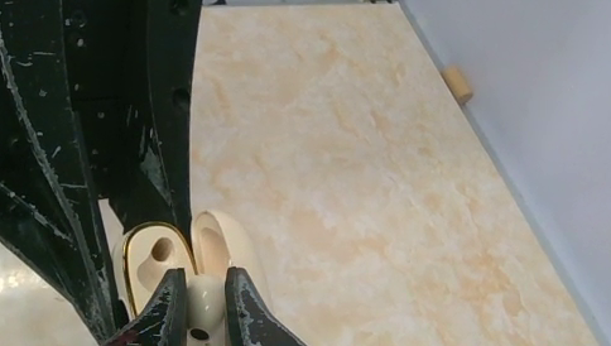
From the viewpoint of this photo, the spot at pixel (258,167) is 60.5 cm away.
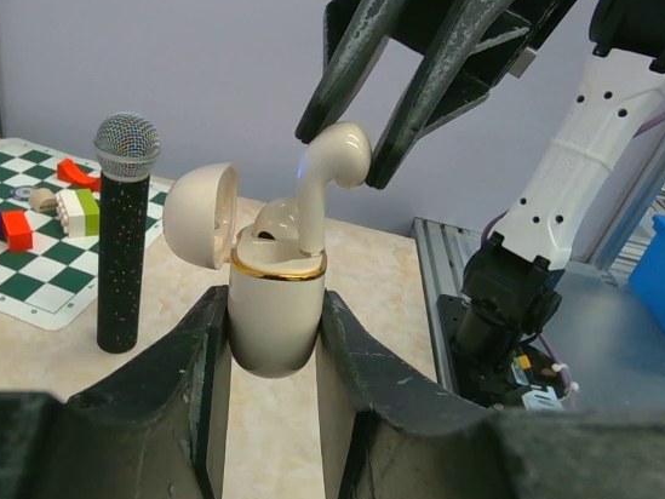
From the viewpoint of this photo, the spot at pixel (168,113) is 80.1 cm away.
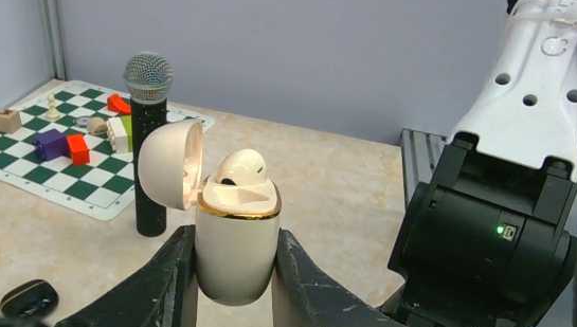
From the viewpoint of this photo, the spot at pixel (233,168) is 12.0 cm away.
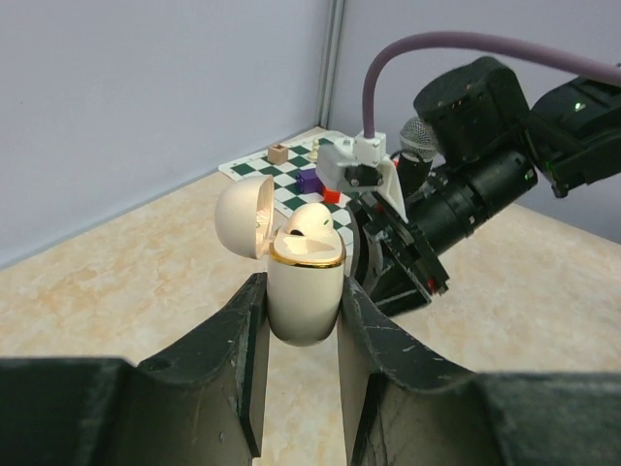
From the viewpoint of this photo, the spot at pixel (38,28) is 48.0 cm away.
